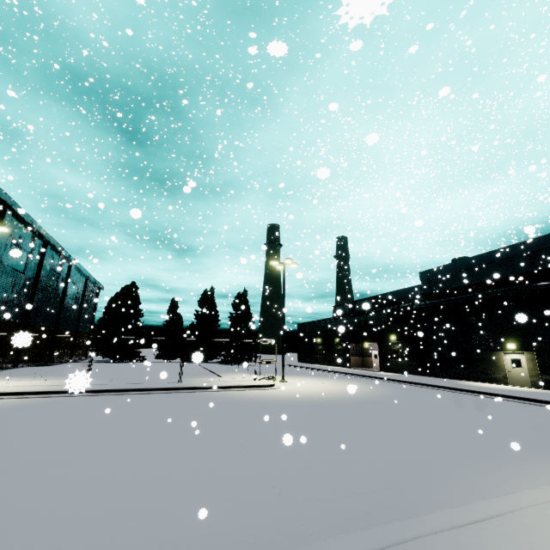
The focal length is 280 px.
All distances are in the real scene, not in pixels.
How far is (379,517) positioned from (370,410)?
884 cm

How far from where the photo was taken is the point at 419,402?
14727 millimetres

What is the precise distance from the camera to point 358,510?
4660 millimetres

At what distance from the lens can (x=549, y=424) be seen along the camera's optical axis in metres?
10.5

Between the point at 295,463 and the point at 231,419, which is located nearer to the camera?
the point at 295,463

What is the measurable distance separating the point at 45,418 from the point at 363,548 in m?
12.0

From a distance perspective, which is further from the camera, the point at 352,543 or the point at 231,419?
the point at 231,419

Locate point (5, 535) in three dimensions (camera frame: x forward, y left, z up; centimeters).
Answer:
(389, 381, -369)

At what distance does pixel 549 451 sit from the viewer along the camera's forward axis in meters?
7.66

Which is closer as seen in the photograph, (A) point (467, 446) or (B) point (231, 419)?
(A) point (467, 446)

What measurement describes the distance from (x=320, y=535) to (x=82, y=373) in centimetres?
417

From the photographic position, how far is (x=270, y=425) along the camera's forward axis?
9742mm

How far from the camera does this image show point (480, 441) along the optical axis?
844 centimetres

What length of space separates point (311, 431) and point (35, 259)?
39.9 metres

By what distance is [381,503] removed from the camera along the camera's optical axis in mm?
4883

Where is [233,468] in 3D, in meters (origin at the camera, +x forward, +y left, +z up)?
(6.20, 0.94, -4.37)

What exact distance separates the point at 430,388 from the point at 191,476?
20.1 m

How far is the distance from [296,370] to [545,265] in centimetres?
2633

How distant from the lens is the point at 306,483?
5566mm

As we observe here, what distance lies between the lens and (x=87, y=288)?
53406 mm

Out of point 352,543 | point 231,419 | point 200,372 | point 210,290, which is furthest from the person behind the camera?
point 210,290

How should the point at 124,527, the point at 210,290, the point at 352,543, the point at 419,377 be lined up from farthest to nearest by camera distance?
the point at 210,290 > the point at 419,377 > the point at 124,527 > the point at 352,543

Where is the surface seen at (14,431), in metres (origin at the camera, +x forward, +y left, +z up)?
(8.59, 8.14, -4.90)
